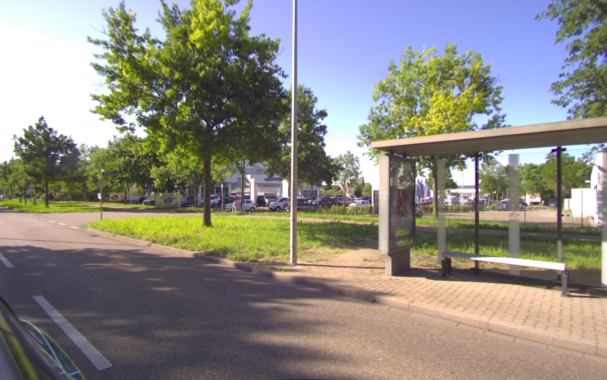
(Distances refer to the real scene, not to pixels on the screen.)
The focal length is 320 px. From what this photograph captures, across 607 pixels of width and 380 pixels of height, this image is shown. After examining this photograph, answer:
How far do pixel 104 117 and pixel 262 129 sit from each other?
19.4 feet

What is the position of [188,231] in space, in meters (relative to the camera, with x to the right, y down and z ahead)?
(-4.18, 1.57, 11.98)

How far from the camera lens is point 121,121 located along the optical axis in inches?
452

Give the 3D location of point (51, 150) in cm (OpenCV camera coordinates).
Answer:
(-2939, -445, 3753)

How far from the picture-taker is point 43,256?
808 centimetres

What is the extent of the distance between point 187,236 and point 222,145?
3.24 m

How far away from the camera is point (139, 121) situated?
11103 mm

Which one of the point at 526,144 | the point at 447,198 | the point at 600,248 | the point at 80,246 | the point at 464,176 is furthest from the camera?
the point at 464,176

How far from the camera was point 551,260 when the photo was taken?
680cm

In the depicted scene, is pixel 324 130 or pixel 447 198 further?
pixel 324 130

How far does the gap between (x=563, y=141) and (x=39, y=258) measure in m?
11.3

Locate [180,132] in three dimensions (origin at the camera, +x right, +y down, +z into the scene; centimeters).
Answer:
(-422, -195, 1125)

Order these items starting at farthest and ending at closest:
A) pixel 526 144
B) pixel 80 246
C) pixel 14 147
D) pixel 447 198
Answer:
pixel 14 147 → pixel 80 246 → pixel 447 198 → pixel 526 144

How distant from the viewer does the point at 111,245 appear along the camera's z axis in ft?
35.0

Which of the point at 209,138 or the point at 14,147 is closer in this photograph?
the point at 209,138

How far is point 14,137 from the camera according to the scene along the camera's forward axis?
37.6 meters

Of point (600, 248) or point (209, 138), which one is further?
point (209, 138)

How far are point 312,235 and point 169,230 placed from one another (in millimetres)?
6107

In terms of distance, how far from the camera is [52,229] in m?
15.9

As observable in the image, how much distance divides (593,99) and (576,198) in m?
42.3

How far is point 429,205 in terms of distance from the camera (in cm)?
4254

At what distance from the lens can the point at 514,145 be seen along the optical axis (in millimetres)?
5639

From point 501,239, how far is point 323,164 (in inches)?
631
